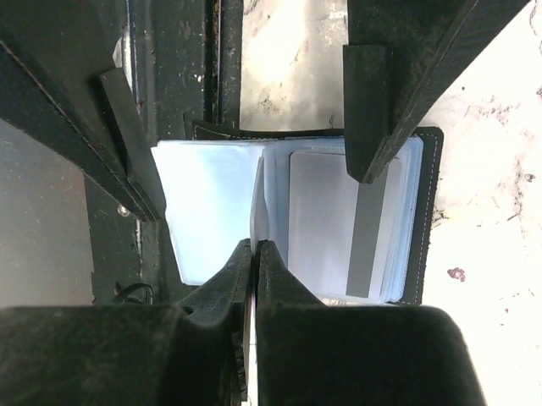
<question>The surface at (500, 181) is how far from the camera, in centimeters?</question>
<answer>16.4 cm.</answer>
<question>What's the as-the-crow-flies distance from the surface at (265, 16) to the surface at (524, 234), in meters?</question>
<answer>0.184 m.</answer>
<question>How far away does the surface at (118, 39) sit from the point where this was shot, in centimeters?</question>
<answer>23.6 cm.</answer>
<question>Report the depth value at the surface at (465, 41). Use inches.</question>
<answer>2.7 in.</answer>
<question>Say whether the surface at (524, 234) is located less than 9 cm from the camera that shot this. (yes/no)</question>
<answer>No.</answer>
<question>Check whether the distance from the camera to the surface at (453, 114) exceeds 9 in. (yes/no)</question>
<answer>No.</answer>
